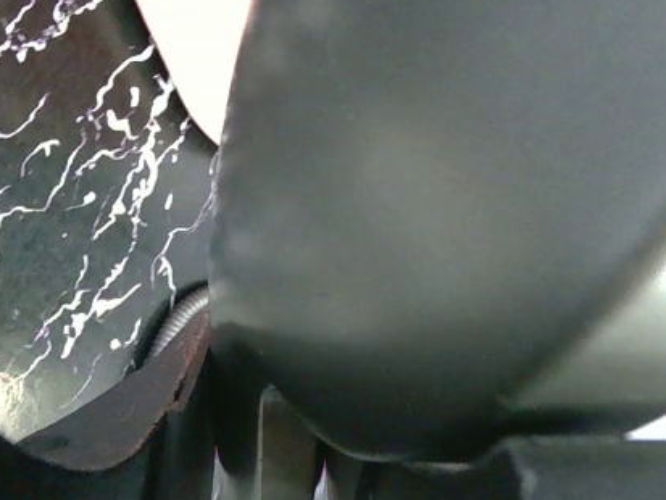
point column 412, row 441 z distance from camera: 6.6cm
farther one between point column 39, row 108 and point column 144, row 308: Point column 144, row 308
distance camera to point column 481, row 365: 5.8cm
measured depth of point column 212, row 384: 10.9cm
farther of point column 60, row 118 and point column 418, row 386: Point column 60, row 118
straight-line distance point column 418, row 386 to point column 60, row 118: 31.8cm
